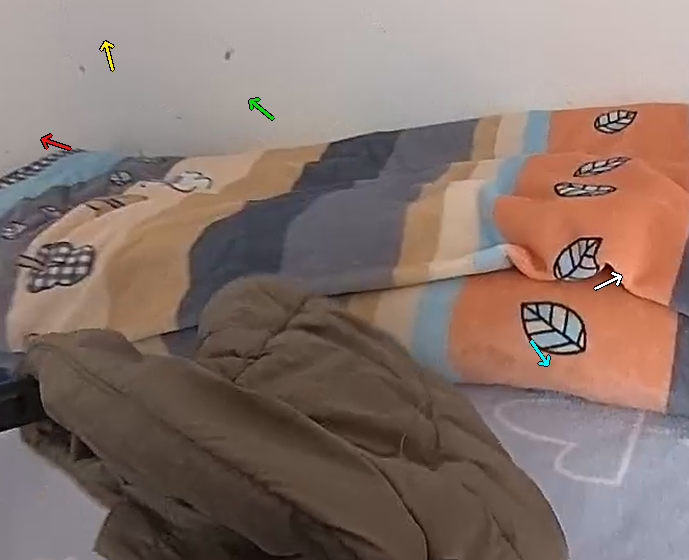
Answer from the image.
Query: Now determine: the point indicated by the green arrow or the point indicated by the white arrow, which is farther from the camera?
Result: The point indicated by the green arrow
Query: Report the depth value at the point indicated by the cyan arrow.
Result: 17.7 inches
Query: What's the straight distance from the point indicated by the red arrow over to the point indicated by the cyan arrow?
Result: 40.4 inches
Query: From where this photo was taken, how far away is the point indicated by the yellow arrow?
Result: 43.6 inches
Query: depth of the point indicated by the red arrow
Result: 43.5 inches
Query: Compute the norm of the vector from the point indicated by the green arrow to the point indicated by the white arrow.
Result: 29.9 inches
